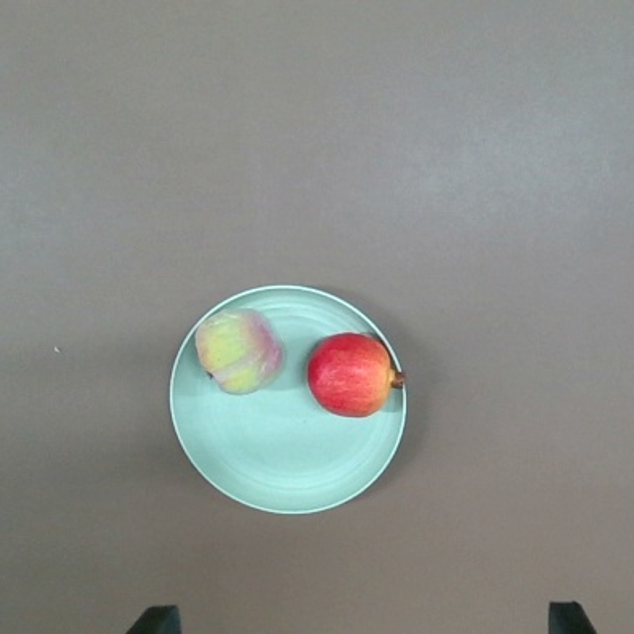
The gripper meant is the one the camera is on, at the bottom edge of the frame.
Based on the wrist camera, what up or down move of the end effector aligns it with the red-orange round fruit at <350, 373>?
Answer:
Up 0.028 meters.
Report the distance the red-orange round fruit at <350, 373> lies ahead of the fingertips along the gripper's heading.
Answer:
Approx. 0.387 meters.
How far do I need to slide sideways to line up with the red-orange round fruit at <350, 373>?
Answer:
Left 0.035 meters.
